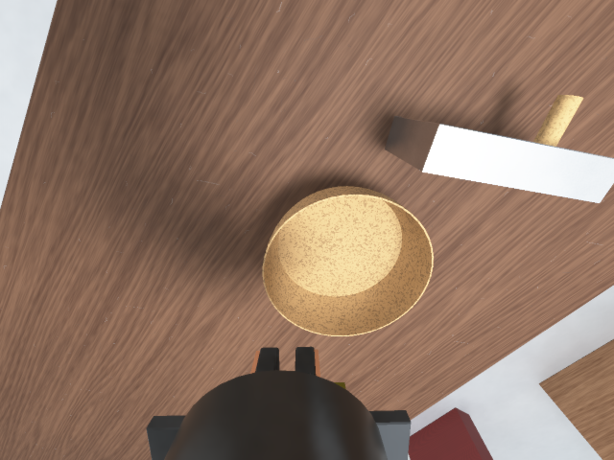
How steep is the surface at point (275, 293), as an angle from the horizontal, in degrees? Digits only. 85
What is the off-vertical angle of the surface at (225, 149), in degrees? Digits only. 90
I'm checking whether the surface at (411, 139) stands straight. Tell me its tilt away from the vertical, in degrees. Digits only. 0
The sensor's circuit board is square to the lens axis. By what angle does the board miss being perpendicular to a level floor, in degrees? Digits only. 64
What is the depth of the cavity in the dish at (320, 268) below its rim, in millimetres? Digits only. 41
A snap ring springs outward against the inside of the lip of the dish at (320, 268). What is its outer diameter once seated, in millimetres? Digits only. 126
